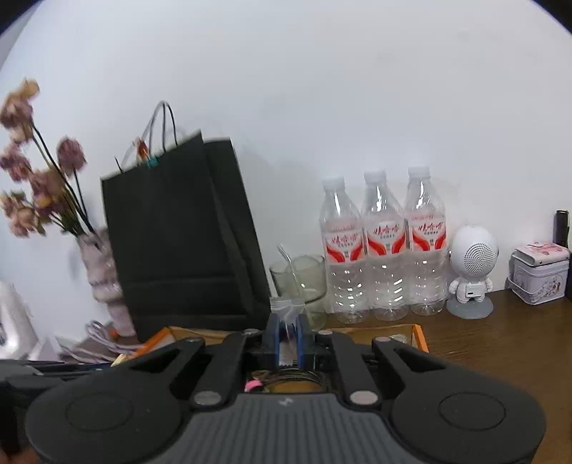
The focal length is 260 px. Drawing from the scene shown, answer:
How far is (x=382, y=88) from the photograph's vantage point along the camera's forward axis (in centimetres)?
32.5

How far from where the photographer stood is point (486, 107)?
0.922 ft

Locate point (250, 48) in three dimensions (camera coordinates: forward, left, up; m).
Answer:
(0.348, 0.061, 0.360)

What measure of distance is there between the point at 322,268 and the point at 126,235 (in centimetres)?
33.2

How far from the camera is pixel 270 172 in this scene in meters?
0.412

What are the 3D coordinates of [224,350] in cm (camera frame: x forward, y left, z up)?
(8.1, 2.0, -3.0)

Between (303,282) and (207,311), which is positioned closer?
(207,311)

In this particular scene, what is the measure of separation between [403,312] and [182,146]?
0.410 m

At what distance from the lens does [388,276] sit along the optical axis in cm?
36.4

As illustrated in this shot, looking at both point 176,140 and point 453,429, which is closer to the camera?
point 453,429

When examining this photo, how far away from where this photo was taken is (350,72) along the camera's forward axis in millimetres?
329

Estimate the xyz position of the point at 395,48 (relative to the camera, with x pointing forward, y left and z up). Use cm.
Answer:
(29.4, -17.1, 32.8)

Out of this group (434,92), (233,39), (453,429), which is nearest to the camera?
(453,429)

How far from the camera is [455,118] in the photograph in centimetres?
30.6

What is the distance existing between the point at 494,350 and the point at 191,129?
1.917 ft

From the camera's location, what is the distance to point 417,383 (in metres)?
0.058

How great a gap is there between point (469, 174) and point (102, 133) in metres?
0.759

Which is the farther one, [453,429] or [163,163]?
[163,163]

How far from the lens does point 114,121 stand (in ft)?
1.495

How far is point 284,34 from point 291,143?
20.5 cm

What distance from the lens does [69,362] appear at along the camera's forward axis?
39.5cm

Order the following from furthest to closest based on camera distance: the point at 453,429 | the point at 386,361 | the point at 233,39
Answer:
the point at 233,39 → the point at 386,361 → the point at 453,429

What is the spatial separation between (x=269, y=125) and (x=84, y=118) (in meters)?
0.531
